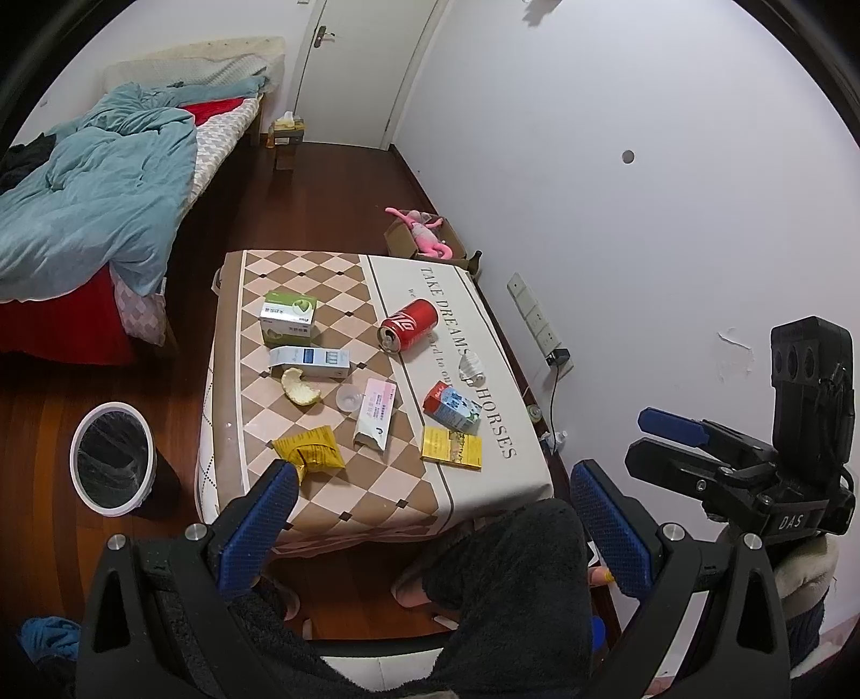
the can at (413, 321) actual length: 12 cm
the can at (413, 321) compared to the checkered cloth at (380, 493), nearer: The checkered cloth
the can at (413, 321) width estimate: 6 cm
